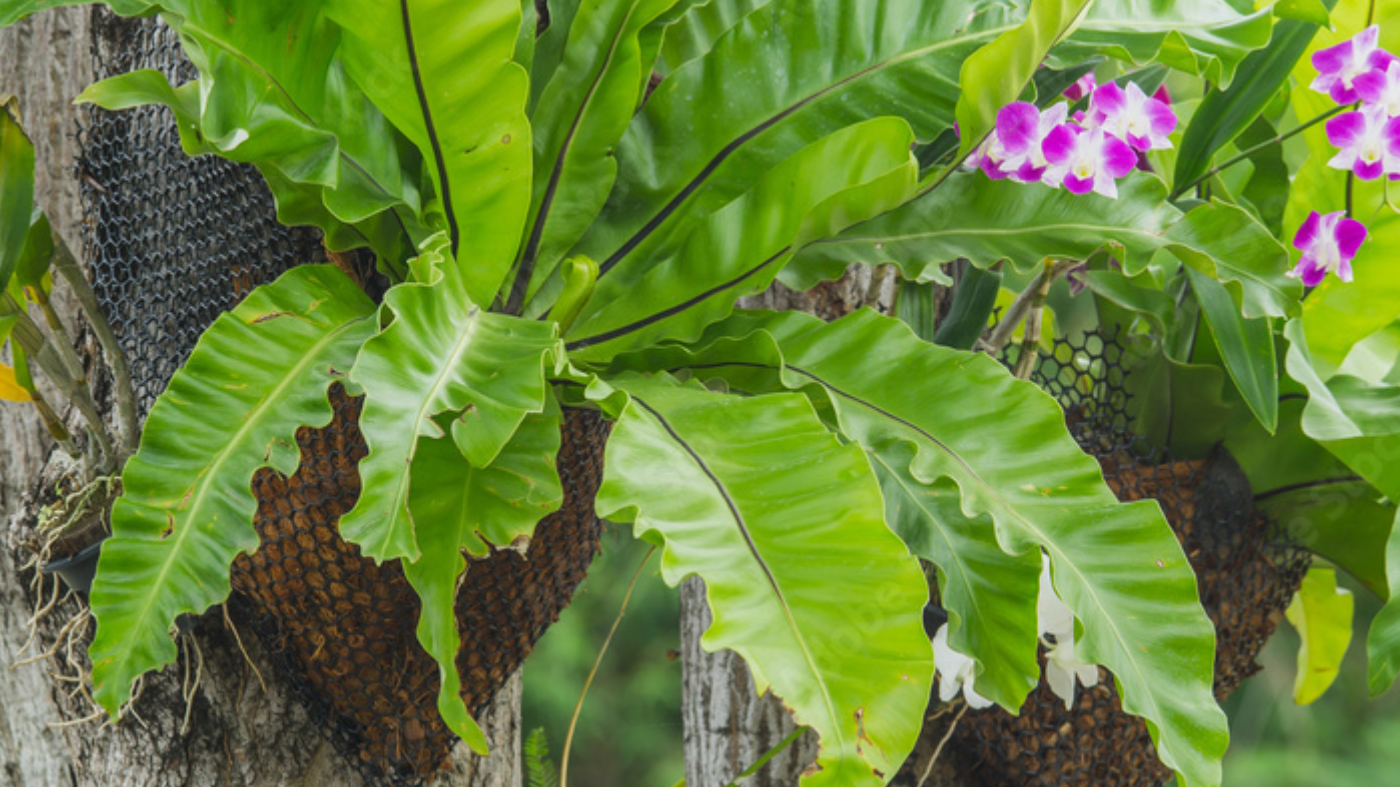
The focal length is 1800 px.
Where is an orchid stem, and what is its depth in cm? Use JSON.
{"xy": [1256, 151], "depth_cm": 135.6}
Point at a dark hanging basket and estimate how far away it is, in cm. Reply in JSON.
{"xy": [377, 601], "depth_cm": 120.5}
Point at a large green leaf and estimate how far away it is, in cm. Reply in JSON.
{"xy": [425, 9], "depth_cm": 107.4}
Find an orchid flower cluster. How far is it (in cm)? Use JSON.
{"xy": [1390, 147], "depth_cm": 123.9}
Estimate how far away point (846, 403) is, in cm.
114.4
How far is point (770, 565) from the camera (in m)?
1.016
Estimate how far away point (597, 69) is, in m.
1.181
